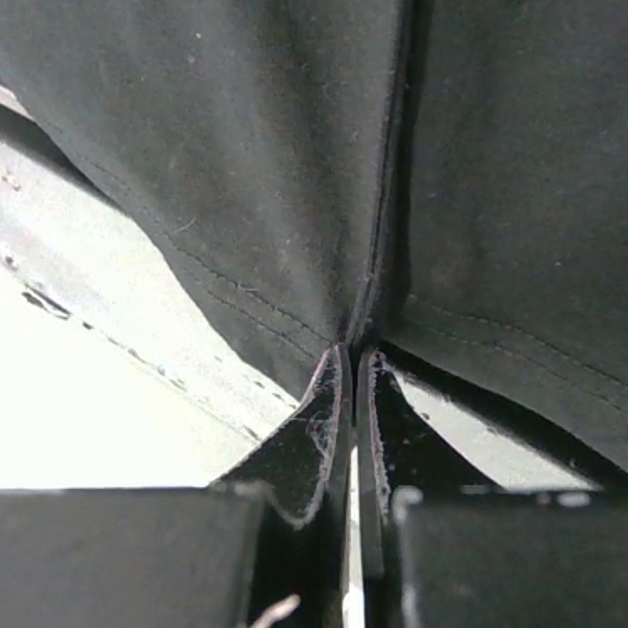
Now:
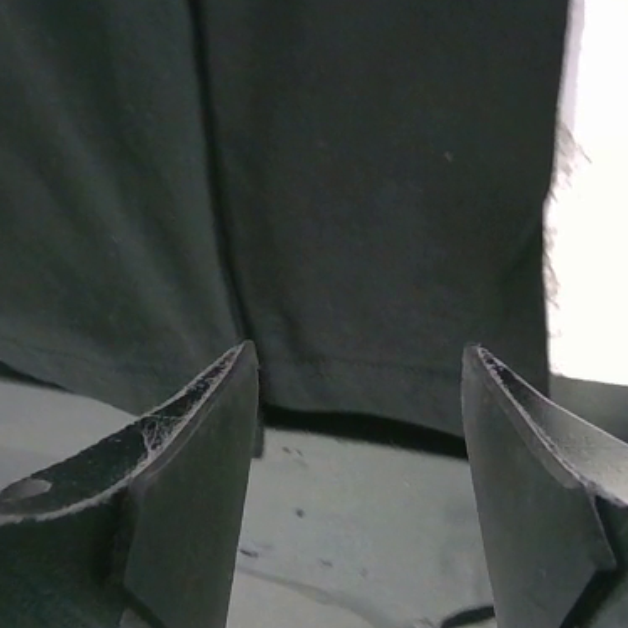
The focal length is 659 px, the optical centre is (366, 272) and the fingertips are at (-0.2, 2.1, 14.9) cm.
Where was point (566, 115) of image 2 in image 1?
out of view
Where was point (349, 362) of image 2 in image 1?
[556, 349]
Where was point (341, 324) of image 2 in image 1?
[568, 296]
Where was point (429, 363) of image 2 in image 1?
out of view
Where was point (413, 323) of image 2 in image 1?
out of view
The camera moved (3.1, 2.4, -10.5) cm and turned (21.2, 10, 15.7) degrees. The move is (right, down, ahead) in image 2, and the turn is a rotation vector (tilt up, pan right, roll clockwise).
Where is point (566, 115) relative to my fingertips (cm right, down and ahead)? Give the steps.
Same point in image 1: out of view, so can't triangulate
Estimated depth: about 18.8 cm
Right of the camera = (x - centre x) * depth / focal length = (566 - 366) * 18.8 / 659 = 5.7 cm
Down from the camera = (y - centre y) * depth / focal length = (115 - 272) * 18.8 / 659 = -4.5 cm
Offset = (right, down, depth) - fingertips = (5.7, -4.5, 18.8) - (-0.2, 2.1, 14.9) = (5.9, -6.6, 3.9) cm
Would closing now pinch that exact spot? no
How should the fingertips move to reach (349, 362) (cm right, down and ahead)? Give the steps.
Same point in image 1: (556, 349)
Lens distortion: small
Corrected for the turn = (556, 349) rotated by (-21.2, -10, -15.7) degrees = (499, 564)
Shift in y = 564 - 362 = 202 px
Pixels from centre = 564 - 272 = 292 px
Depth = (focal length * move down - pixels from centre * move ahead) / shift = (659 * 2.4 - 292 * (-10.5)) / 202 = (1581.6 - (-3066)) / 202 = 4647.6 / 202 = 23.0 cm
Right of the camera = (x - centre x) * depth / focal length = (349 - 366) * 23.0 / 659 = -0.6 cm
Down from the camera = (y - centre y) * depth / focal length = (362 - 272) * 23.0 / 659 = 3.1 cm
Offset = (right, down, depth) - fingertips = (-0.6, 3.1, 23.0) - (-0.2, 2.1, 14.9) = (-0.4, 1.0, 8.1) cm
Would closing now pinch that exact spot? no
